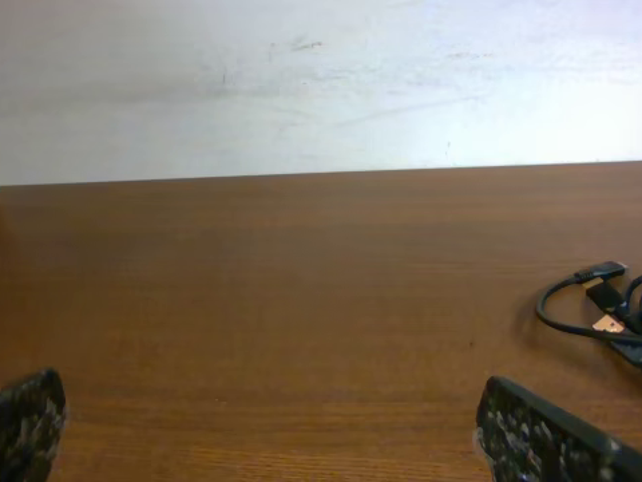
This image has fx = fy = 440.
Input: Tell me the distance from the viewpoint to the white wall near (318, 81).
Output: around 56.9 cm
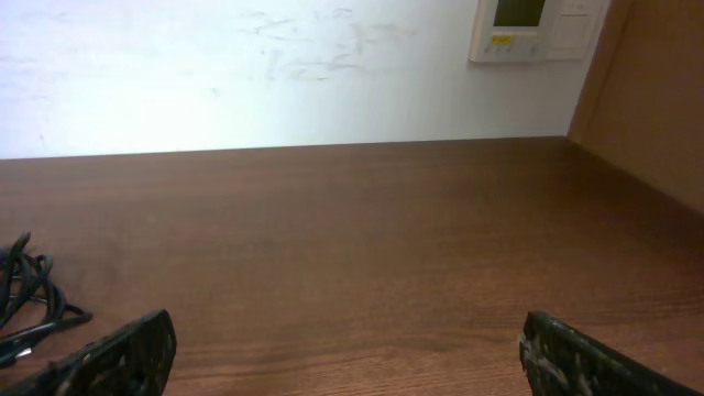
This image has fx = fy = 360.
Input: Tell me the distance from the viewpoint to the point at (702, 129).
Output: around 49.5 cm
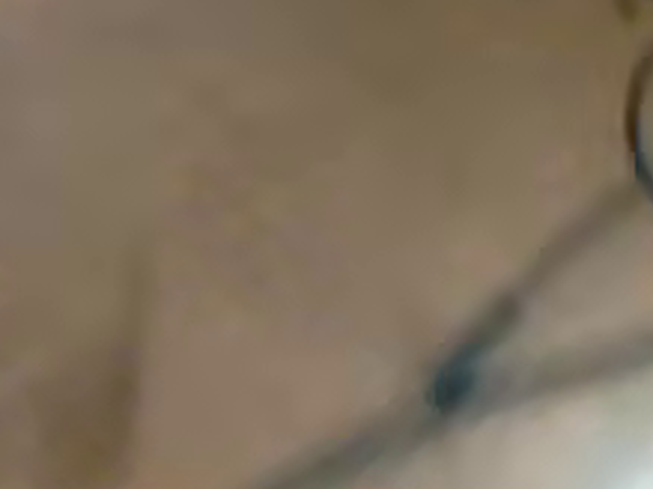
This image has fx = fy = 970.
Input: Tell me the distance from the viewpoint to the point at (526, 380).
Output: around 42.8 cm
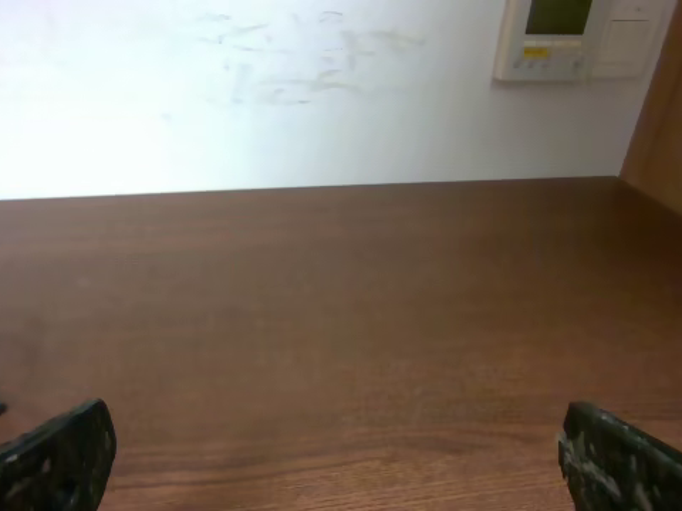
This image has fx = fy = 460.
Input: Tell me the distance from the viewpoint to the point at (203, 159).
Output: around 59.7 cm
